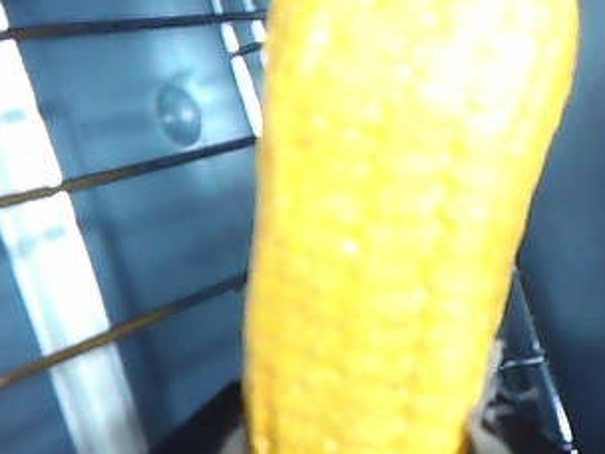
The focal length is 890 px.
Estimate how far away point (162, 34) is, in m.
0.24
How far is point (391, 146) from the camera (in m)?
0.10
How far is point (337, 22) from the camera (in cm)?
9.6
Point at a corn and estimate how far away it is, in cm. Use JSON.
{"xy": [426, 10], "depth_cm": 9.5}
